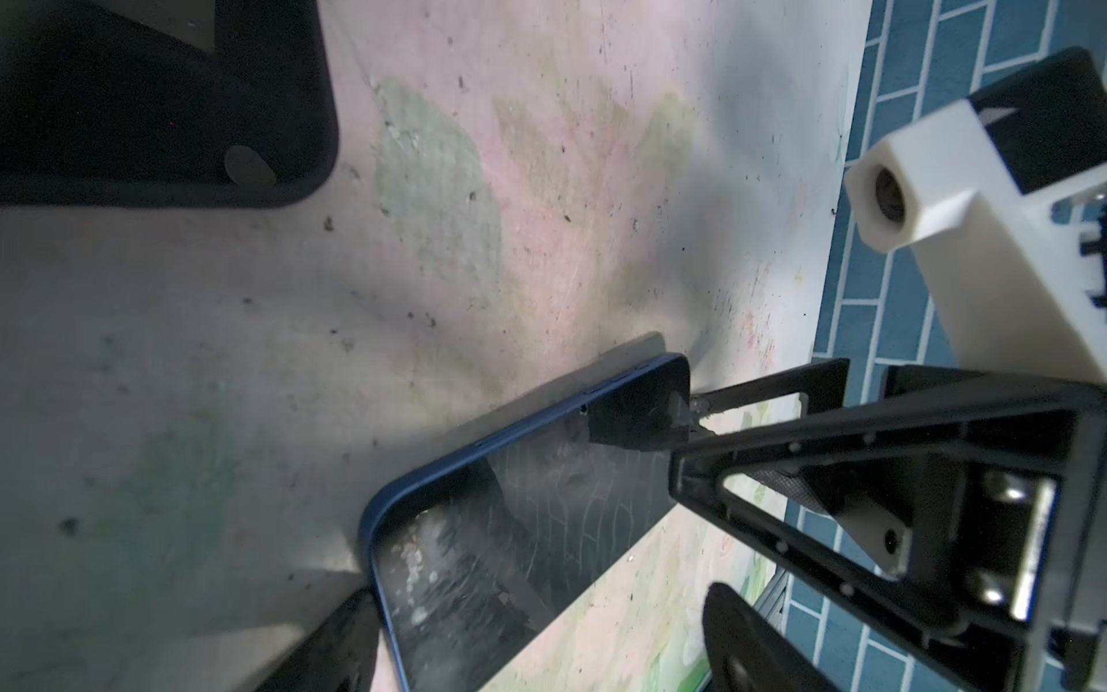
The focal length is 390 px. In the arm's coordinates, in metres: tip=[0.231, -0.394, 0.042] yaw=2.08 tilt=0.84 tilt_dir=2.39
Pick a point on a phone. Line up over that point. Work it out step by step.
Phone: pixel (526, 521)
Where the gripper would land: (465, 550)
Offset right in the image ≈ 0.024 m
Offset up in the image ≈ -0.002 m
Image right, in the arm's axes = (cos(yaw), sin(yaw)) = (cos(2.08), sin(2.08)) = (-0.487, 0.873)
Image up, in the arm's axes = (-sin(yaw), cos(yaw)) = (-0.873, -0.487)
Move = offset right × image right + offset up × image up = 0.024 × (-0.487, 0.873) + (-0.002) × (-0.873, -0.487) = (-0.010, 0.022) m
Target = tip + move = (0.231, -0.394) + (-0.010, 0.022) = (0.221, -0.372) m
Length of the move = √((-0.010)² + 0.022²) = 0.024 m
Already lined up (within 0.02 m)? 0.024 ≥ 0.02, so no
